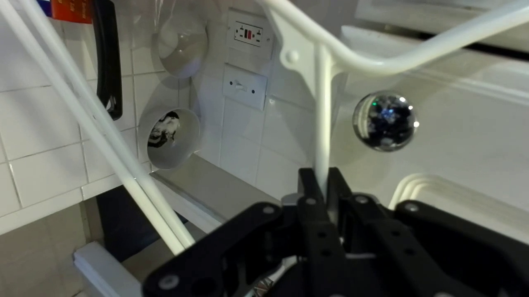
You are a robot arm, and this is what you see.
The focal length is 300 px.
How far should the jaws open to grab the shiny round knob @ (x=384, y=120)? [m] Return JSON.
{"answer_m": 0.031}
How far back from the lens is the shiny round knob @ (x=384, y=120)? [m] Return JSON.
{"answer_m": 0.151}
